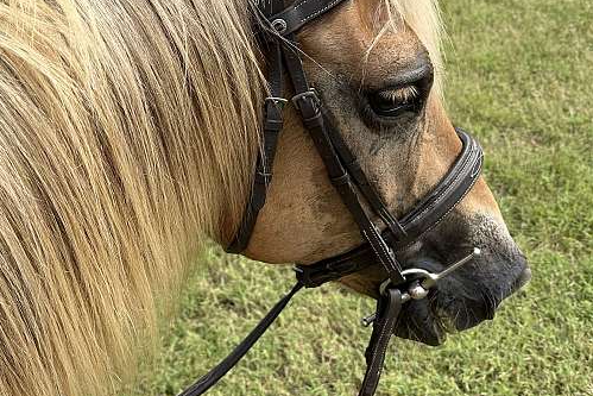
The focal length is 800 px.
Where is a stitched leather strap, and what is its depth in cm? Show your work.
Pixel: (408, 221)
Edge pixels: (306, 286), (481, 162)
Size in the image = √((481 − 306)² + (286 − 162)²) = 214 px
Real size ≈ 21.0 cm
Distance from the camera = focal length × real size / size in the image = 800 × 21.0 / 214 = 78.5 cm
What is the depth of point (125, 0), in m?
0.63
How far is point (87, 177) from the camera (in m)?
0.61
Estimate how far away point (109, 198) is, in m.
0.62
